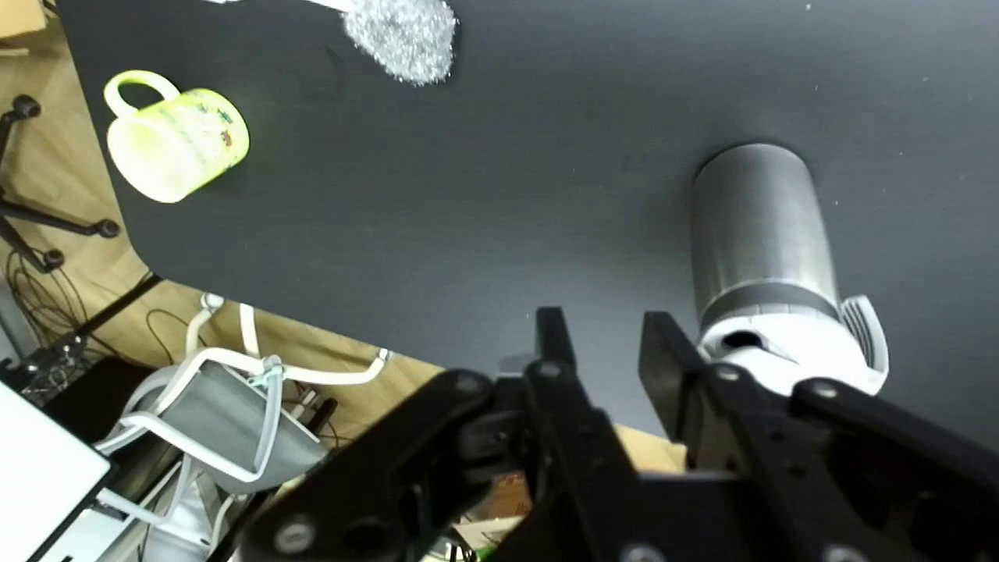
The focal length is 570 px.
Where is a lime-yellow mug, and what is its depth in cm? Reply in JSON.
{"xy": [178, 141], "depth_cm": 56.1}
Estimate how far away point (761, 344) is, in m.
0.305
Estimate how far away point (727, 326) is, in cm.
30.6
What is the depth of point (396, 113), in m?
0.557
